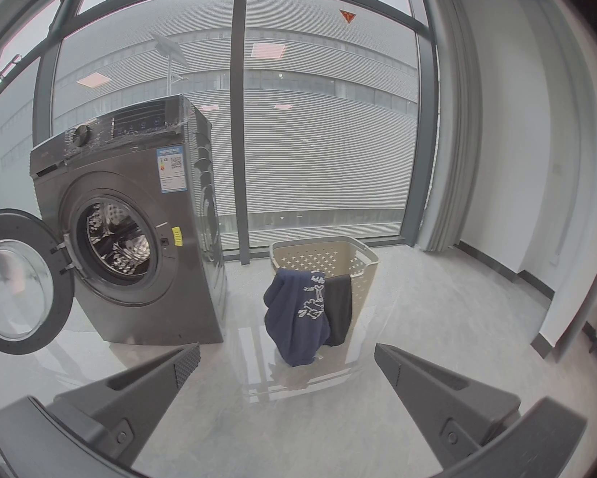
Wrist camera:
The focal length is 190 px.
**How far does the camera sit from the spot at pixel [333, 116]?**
About 1177 millimetres.

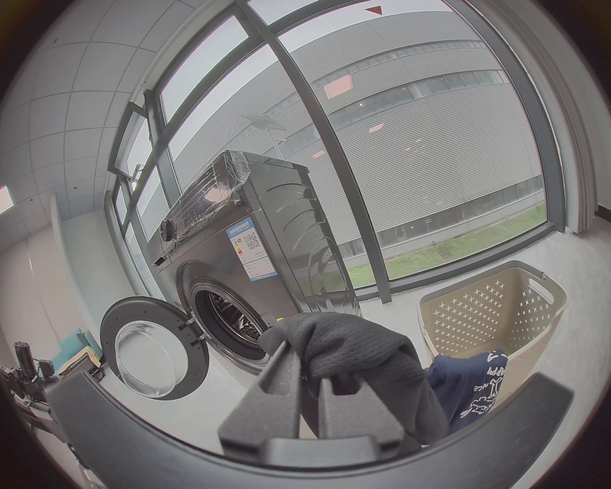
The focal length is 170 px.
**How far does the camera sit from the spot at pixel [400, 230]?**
About 915 millimetres.

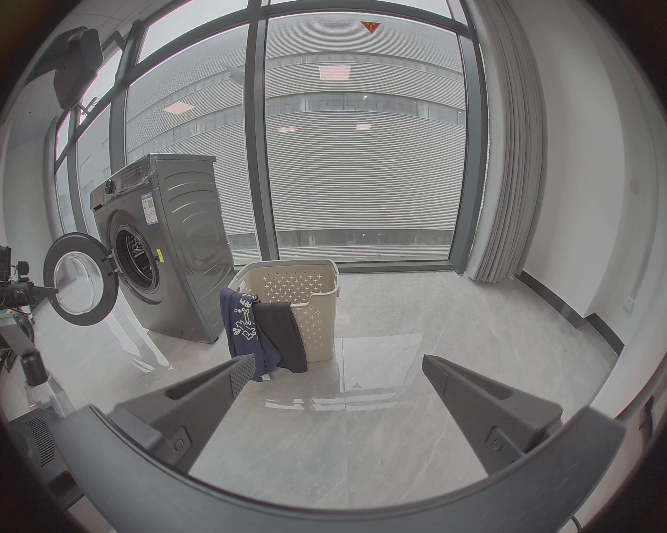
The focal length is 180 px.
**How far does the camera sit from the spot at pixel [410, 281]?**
About 1236 millimetres.

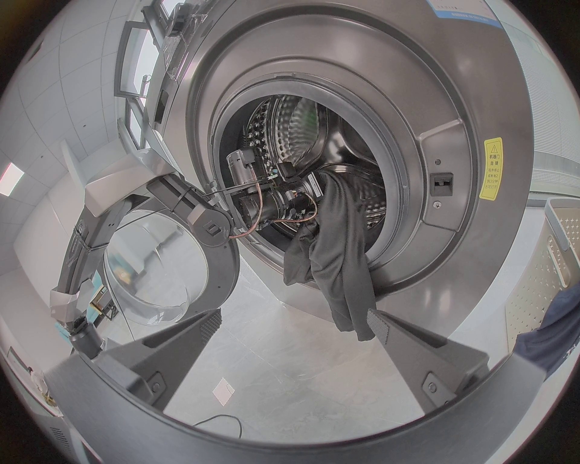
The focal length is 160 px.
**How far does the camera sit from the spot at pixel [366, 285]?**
About 222 millimetres.

